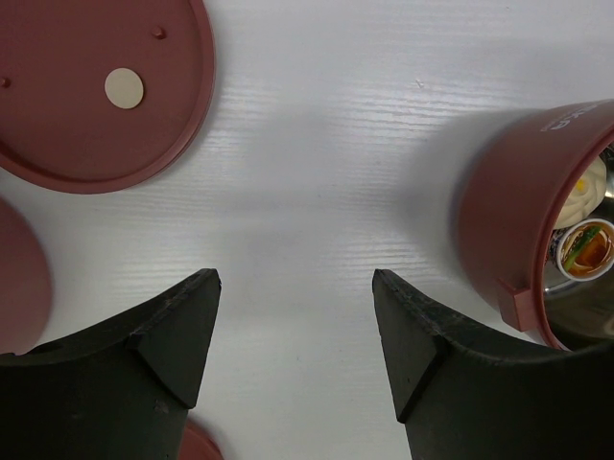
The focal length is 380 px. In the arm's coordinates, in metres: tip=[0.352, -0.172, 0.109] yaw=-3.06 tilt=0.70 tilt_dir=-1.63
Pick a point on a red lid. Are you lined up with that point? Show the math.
Red lid: at (67, 141)
Going straight down, the gripper lands at: (284, 231)
Offset right in the image ~ -0.121 m
Offset up in the image ~ 0.058 m
Image right, in the arm's axes = (cos(yaw), sin(yaw)) = (cos(-3.06), sin(-3.06)) = (-0.997, -0.082)
Image up, in the arm's axes = (-sin(yaw), cos(yaw)) = (0.082, -0.997)
Move = offset right * image right + offset up * image up = -0.121 * (-0.997, -0.082) + 0.058 * (0.082, -0.997) = (0.125, -0.048) m
Target = tip + move = (0.352, -0.172) + (0.125, -0.048) = (0.477, -0.220) m
Length of the move = sqrt(0.125**2 + (-0.048)**2) = 0.134 m
Lined up (within 0.02 m)? 0.134 >= 0.02, so no
